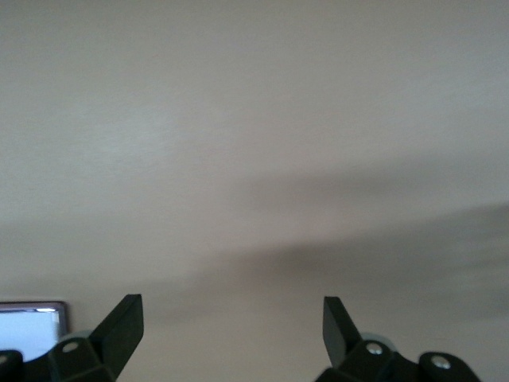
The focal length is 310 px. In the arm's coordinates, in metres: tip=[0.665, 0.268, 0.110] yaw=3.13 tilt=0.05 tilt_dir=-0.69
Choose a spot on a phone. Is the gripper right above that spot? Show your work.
Phone: pixel (33, 326)
Going straight down, the gripper lands at: (248, 248)
Offset right in the image ≈ -0.200 m
Offset up in the image ≈ -0.072 m
Image right, in the arm's axes = (cos(yaw), sin(yaw)) = (cos(3.13), sin(3.13)) = (-1.000, 0.012)
Image up, in the arm's axes = (-sin(yaw), cos(yaw)) = (-0.012, -1.000)
Move = offset right · image right + offset up · image up = -0.200 · (-1.000, 0.012) + (-0.072) · (-0.012, -1.000) = (0.201, 0.070) m
Target = tip + move = (0.665, 0.268) + (0.201, 0.070) = (0.866, 0.338) m
Distance to move = √(0.201² + 0.070²) = 0.213 m
Lined up (within 0.02 m)? 0.213 ≥ 0.02, so no
